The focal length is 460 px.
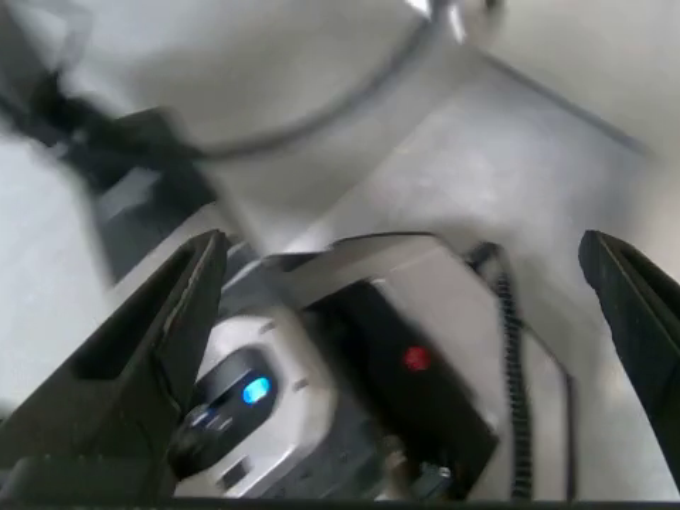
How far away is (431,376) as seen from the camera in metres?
0.566

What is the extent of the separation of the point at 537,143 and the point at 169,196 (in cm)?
62.7

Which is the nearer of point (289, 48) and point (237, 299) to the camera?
point (237, 299)

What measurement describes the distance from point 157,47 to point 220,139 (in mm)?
178

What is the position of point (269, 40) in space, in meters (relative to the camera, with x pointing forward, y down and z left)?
(0.746, -0.343, 0.110)

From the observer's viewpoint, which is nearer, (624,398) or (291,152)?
(624,398)

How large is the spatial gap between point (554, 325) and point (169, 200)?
575 millimetres

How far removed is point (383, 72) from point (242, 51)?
0.272 m

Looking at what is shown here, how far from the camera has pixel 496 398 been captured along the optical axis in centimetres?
53.6

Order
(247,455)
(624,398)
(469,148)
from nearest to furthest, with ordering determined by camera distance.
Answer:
1. (247,455)
2. (624,398)
3. (469,148)

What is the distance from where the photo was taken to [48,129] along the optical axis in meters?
0.472

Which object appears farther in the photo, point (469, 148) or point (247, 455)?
point (469, 148)

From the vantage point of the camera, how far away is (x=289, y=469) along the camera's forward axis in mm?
354

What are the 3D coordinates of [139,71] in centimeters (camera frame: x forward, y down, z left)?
(67.5, -26.1, 28.3)

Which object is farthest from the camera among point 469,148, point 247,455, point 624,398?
point 469,148

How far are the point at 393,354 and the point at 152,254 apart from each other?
0.310 metres

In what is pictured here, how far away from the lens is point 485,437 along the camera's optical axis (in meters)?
0.522

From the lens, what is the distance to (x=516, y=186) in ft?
2.624

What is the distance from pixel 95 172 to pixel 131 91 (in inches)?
9.09

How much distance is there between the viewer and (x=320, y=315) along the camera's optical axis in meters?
0.653

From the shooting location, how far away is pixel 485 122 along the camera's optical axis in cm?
87.1

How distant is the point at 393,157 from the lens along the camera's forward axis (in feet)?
3.161

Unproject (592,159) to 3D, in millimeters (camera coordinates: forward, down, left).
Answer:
(746, -161, -424)
